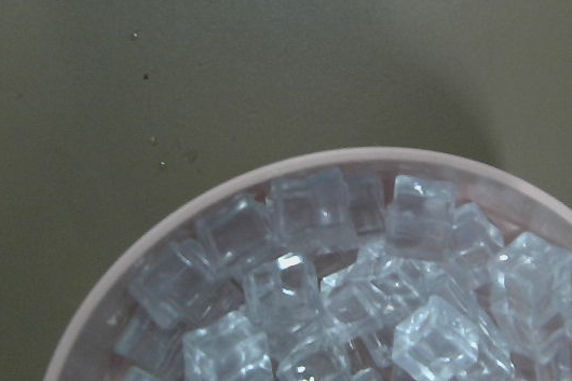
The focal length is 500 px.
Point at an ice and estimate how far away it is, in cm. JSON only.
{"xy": [436, 340], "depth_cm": 18.3}
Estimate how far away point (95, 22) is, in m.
0.219
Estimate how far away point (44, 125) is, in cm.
22.3
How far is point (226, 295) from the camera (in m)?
0.178
